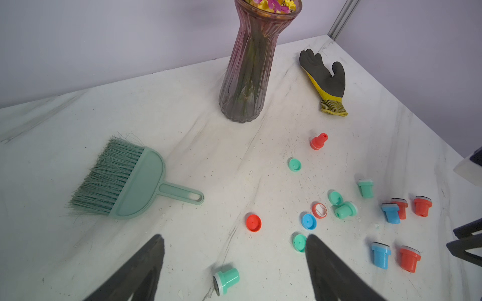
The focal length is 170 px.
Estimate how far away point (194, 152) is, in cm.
34.0
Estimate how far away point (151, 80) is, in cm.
40.6
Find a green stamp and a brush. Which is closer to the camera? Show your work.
Green stamp: pixel (227, 280), depth: about 23.6 cm
Brush: pixel (135, 182), depth: about 28.8 cm
Comparison: 23.6 < 28.8
Answer: green stamp
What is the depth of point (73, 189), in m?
0.274
